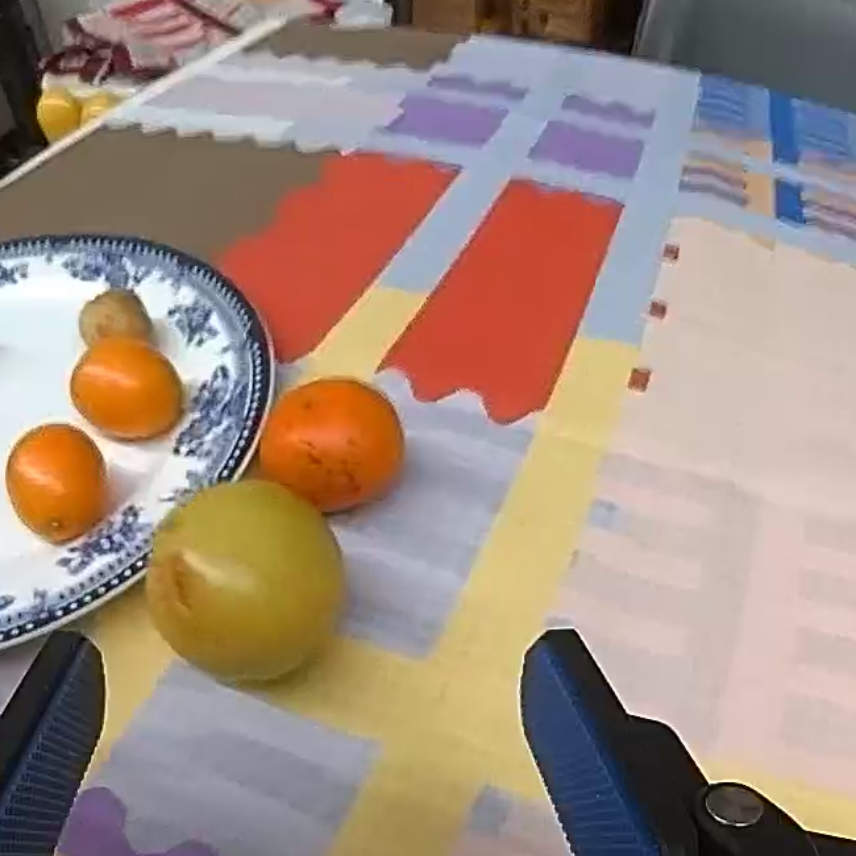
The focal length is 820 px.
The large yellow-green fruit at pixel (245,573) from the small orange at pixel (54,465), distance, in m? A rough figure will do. 0.07 metres
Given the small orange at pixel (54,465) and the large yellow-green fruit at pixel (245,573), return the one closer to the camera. The large yellow-green fruit
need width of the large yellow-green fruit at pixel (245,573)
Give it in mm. 46 millimetres
